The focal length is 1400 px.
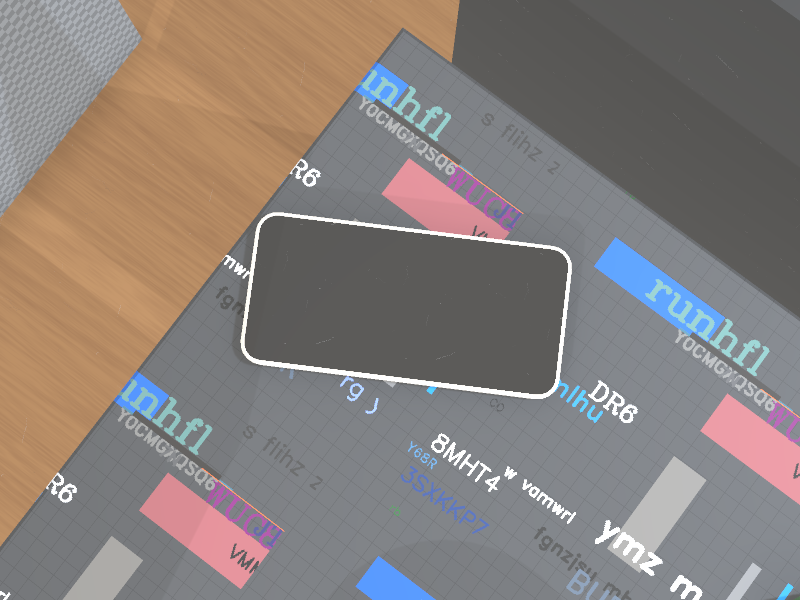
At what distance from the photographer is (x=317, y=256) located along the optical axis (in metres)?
0.694

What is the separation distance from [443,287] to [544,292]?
5.0 centimetres

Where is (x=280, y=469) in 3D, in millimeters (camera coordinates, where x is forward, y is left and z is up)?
(691, 59, -84)

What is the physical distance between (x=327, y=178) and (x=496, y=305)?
10.7 centimetres

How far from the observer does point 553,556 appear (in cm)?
68.6

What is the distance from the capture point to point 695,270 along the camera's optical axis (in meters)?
0.702

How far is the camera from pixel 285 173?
145.1 cm

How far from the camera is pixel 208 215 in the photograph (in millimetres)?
1446

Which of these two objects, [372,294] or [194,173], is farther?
[194,173]

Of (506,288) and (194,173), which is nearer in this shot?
(506,288)

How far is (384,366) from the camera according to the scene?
2.257 feet

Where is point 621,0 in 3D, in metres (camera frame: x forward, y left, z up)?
(0.702, -0.111, 0.150)

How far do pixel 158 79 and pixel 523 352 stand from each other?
34.38 inches

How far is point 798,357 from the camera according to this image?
697 millimetres

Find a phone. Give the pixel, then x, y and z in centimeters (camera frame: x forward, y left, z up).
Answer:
(406, 305), at (69.1, -0.3, -0.3)

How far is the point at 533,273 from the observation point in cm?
69.3

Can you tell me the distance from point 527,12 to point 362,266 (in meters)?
0.210
